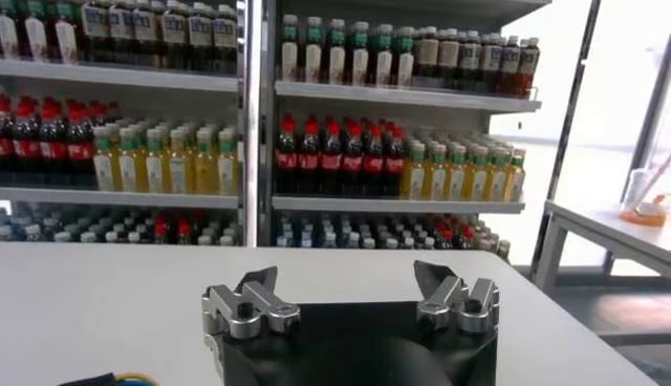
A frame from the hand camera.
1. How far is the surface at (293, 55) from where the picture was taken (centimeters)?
105.9
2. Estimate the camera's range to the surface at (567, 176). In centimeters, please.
195.0
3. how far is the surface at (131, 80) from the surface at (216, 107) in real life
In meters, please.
0.391
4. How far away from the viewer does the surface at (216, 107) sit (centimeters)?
137.7
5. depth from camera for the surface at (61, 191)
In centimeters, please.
103.0
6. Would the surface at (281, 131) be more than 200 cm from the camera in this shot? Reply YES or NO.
NO
